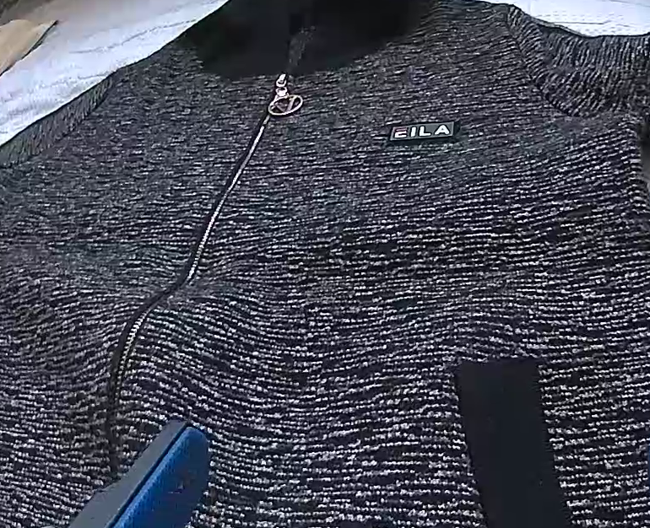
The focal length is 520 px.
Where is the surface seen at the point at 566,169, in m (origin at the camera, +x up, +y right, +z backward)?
(0.049, 0.121, -0.242)

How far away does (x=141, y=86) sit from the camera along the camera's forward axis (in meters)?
0.463

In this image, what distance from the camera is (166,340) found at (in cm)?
22.5

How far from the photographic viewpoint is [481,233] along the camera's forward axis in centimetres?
24.3

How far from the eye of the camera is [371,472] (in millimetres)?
172

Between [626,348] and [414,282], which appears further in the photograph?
[414,282]

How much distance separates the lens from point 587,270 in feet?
0.692

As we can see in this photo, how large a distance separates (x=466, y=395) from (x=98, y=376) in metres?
0.164

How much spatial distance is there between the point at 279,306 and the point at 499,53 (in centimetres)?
25.2

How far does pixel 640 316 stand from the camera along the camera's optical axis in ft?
0.609

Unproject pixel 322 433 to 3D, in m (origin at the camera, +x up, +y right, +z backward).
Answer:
(-0.066, -0.002, -0.196)

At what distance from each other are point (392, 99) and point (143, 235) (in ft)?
0.655

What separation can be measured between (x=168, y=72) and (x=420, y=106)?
263 millimetres

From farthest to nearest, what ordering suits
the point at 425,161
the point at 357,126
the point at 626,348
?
the point at 357,126, the point at 425,161, the point at 626,348

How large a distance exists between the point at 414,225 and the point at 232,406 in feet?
0.410

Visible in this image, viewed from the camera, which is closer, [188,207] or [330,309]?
[330,309]

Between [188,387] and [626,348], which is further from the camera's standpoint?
[188,387]

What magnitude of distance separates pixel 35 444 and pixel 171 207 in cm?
17.1

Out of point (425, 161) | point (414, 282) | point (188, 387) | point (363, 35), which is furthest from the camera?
point (363, 35)

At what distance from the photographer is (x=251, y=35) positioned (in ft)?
1.559

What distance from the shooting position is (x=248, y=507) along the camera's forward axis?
0.590 ft

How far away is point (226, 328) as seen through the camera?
0.239 metres

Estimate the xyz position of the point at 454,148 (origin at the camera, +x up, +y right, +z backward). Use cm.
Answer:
(7.2, 7.8, -30.8)
